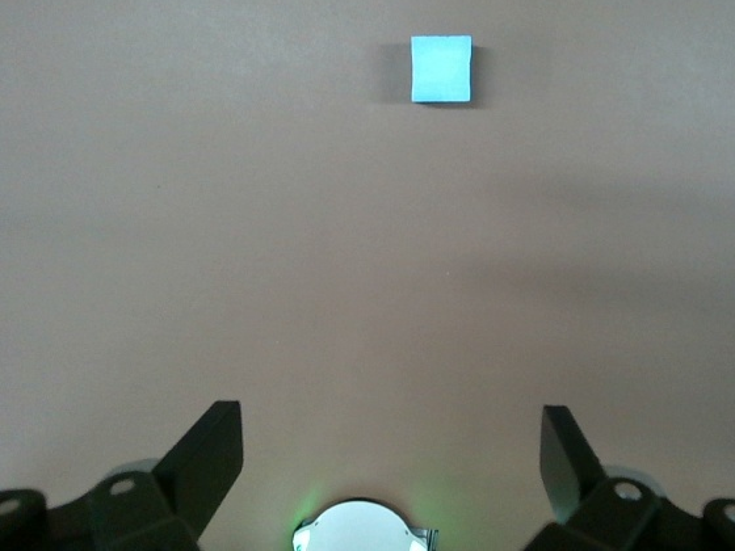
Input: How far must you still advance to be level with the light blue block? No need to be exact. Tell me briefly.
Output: The light blue block: 35 cm.
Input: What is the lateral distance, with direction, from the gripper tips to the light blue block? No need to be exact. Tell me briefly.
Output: Looks like 3 cm to the right.
